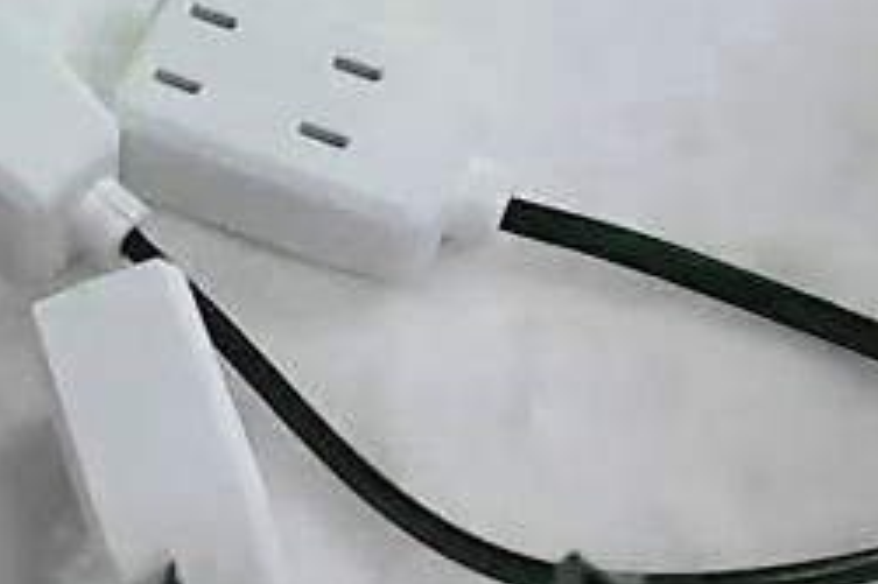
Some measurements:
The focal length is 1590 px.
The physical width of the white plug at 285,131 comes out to 2.9 cm.
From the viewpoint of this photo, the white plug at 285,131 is 19.1 cm away.
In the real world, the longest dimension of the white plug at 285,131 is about 4.8 cm.
